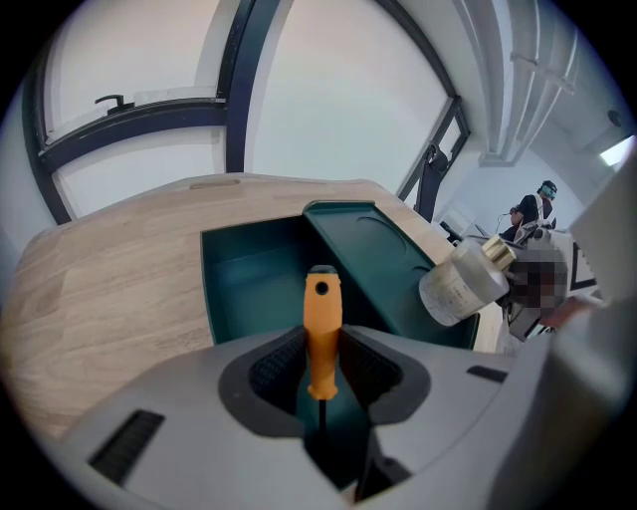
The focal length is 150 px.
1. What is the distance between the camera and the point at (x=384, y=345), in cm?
Somewhere near 7.0 cm.
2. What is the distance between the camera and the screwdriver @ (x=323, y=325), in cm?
Somewhere near 10.2 cm.
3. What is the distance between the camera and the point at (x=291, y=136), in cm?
Somewhere near 60.4 cm.
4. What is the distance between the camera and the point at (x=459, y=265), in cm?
Somewhere near 9.9 cm.
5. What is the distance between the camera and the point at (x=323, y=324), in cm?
Somewhere near 10.2 cm.
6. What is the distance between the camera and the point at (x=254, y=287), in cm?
Somewhere near 15.8 cm.
